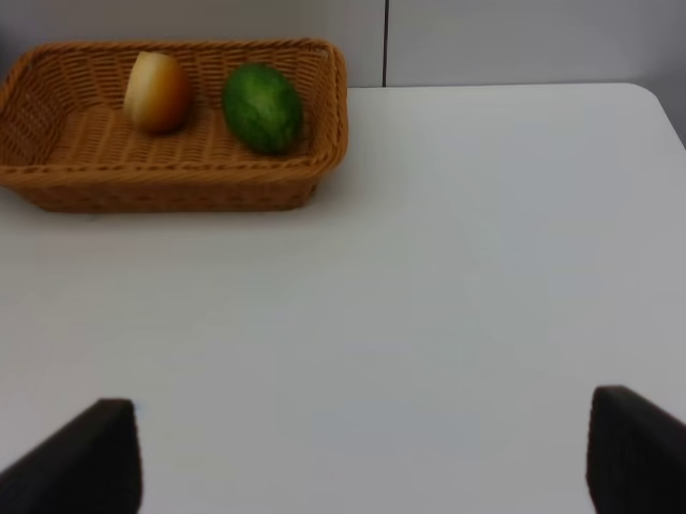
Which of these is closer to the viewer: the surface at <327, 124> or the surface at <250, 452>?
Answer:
The surface at <250, 452>.
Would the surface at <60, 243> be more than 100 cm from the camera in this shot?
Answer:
No.
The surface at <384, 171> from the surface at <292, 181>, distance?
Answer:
About 12.1 cm.
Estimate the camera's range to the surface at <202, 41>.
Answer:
About 61.1 cm.
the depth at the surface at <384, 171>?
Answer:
About 58.8 cm.
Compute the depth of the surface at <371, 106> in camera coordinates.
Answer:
About 66.4 cm.
